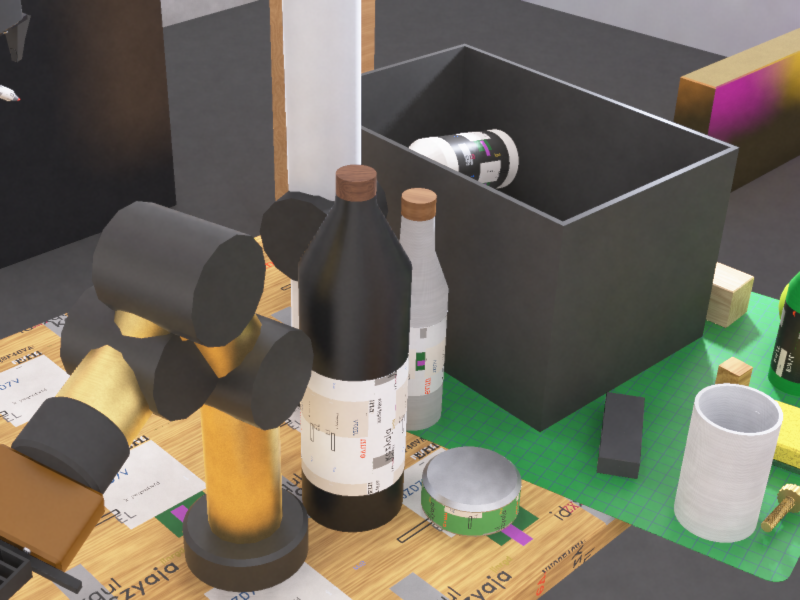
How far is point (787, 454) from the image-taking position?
1066 mm

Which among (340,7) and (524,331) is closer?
(340,7)

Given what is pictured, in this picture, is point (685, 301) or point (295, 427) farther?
point (685, 301)

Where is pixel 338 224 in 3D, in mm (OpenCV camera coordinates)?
(-45, -56, 868)

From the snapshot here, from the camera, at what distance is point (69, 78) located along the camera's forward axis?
3123 millimetres

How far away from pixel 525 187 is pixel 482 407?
34.3 centimetres

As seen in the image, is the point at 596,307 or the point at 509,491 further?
the point at 596,307

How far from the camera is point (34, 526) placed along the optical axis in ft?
2.352

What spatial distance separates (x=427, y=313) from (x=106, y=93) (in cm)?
240.2

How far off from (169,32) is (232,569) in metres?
4.284

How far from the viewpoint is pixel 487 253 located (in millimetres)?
1083

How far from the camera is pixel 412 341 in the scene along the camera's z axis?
1057 millimetres

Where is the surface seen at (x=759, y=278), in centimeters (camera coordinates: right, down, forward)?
(100.2, -6.0, 328.3)

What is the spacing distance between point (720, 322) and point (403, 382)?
48.6cm

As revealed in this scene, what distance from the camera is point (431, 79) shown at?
1364mm

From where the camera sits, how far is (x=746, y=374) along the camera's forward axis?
1170 mm

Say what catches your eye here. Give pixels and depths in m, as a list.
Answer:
- bolt (784, 506): 1.008 m
- can (470, 491): 0.985 m

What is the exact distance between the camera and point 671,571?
7.519ft
